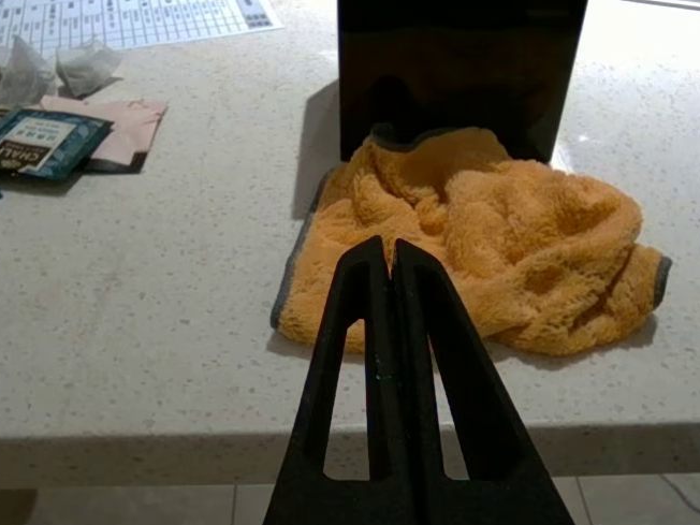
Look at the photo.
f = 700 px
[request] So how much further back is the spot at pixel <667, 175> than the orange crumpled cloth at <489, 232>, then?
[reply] 8.2 centimeters
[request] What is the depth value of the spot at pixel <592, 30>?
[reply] 61.5 centimeters
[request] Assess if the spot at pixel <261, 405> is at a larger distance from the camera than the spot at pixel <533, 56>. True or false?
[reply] False
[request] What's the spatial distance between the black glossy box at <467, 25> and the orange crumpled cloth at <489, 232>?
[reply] 12.0 centimeters
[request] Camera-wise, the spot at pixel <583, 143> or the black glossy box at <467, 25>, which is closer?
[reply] The black glossy box at <467, 25>
